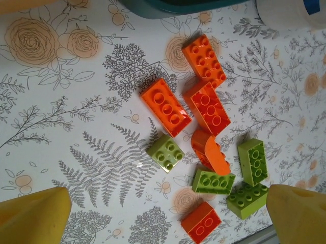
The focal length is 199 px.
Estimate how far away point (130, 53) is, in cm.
20.8
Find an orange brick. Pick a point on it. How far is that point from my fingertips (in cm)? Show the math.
Where the fingertips would meet: pixel (168, 194), depth: about 9.4 cm
Orange brick: pixel (165, 107), depth: about 22.8 cm
Ahead = object depth - fingertip depth = 22.8 - 9.4 = 13.4 cm
Right of the fingertips: about -0.1 cm
Down from the fingertips: about -5.2 cm
Distance = sqrt(ahead^2 + right^2 + down^2) = sqrt(13.4^2 + (-0.1)^2 + (-5.2)^2) = 14.4 cm
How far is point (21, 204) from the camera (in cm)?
7.3
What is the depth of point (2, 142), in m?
0.177
